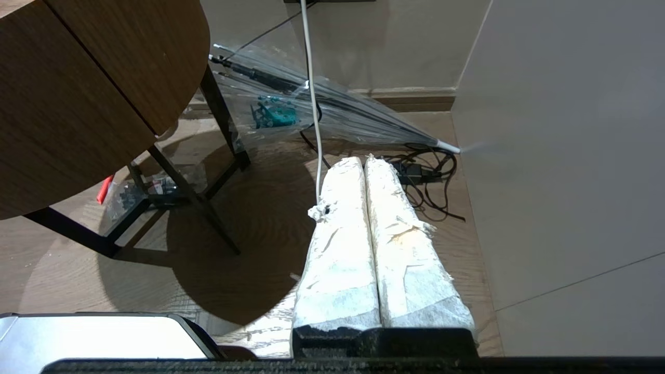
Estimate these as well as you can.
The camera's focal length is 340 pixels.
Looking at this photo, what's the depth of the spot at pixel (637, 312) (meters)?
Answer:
Around 0.335 m.
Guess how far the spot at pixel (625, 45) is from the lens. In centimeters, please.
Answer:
Around 33.6 cm.
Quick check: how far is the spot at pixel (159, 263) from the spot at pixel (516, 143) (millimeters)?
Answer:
Around 756 mm.
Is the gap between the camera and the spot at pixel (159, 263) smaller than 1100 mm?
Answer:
Yep.
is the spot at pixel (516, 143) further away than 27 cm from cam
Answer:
Yep.
